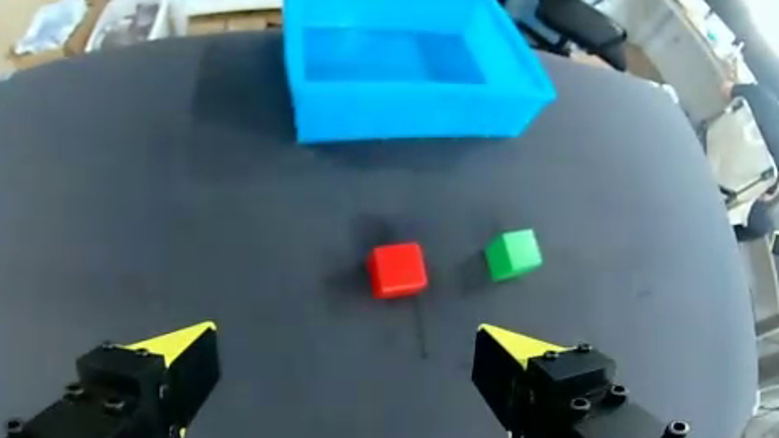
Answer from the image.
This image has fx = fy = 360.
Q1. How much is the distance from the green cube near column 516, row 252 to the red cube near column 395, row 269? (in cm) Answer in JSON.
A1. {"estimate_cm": 9.7}

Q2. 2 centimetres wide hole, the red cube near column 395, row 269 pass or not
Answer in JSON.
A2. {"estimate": false}

